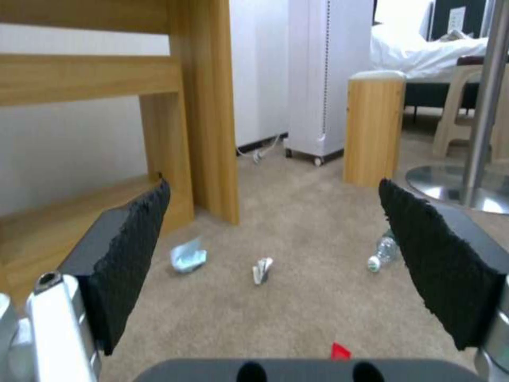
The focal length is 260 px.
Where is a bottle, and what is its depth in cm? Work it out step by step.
Position in the image: (383, 253)
Edges: (376, 248), (394, 258)
Apparent size = √((394 − 376)² + (258 − 248)²) = 21 px
Actual size ≈ 6.0 cm
Depth = focal length × actual size ÷ apparent size = 260 × 6.0 ÷ 21 = 74.3 cm
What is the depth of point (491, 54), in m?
1.078
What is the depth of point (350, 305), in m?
0.653
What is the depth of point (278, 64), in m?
1.986
